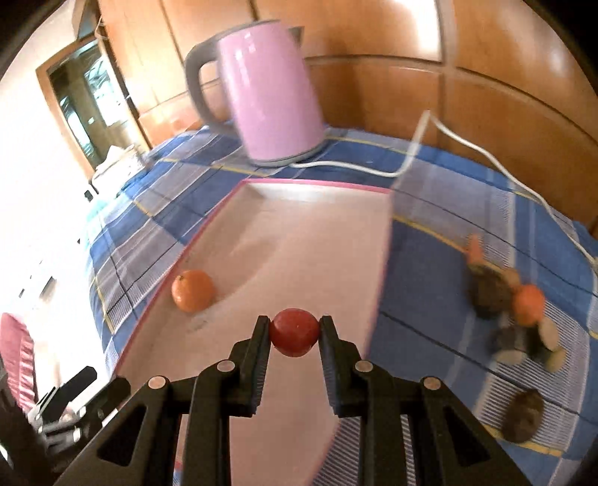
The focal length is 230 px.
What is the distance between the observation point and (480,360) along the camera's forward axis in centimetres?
12.4

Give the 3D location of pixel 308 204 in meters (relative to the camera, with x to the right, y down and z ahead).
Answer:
(0.016, -0.063, 0.256)

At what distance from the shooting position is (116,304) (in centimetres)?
23.0

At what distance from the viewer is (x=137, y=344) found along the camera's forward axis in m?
0.167

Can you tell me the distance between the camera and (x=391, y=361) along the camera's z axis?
0.145 metres

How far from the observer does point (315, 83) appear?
0.360 meters

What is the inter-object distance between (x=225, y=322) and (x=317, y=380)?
0.296 ft

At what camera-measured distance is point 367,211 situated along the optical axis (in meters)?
0.229

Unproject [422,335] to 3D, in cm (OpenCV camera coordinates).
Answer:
(10.0, 5.8, 15.1)

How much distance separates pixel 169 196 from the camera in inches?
14.93

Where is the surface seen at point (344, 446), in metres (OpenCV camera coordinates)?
(0.034, 0.123, 0.113)

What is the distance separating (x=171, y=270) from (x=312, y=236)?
143mm

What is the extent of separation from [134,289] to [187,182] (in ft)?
0.791

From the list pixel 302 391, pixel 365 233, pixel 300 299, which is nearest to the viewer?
pixel 302 391

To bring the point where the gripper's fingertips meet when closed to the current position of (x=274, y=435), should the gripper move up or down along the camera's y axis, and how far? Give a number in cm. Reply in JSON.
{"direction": "down", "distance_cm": 8.2}

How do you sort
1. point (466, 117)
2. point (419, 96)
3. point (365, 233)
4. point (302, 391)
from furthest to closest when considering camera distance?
point (419, 96), point (466, 117), point (365, 233), point (302, 391)

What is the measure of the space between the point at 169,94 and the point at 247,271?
917 mm

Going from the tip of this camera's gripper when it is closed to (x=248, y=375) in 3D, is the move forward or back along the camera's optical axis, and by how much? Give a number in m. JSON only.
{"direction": "back", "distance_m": 0.057}

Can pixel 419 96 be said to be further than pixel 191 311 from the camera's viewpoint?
Yes

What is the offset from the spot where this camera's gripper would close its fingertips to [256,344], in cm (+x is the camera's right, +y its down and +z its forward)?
(-1.6, -0.2, -4.0)

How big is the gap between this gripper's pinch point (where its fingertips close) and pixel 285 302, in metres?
0.058

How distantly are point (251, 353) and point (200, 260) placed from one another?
17.4 centimetres

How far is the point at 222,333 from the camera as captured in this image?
0.179m

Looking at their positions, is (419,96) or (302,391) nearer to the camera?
(302,391)

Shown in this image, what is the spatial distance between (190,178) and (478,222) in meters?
0.478

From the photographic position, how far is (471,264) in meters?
0.167

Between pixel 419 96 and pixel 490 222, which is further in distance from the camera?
pixel 419 96
